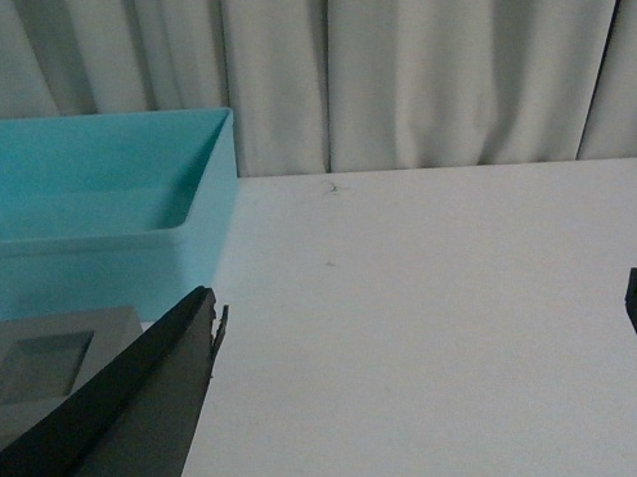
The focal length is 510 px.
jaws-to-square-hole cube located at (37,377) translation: 21.6 cm left, then 20.6 cm down, then 14.1 cm forward
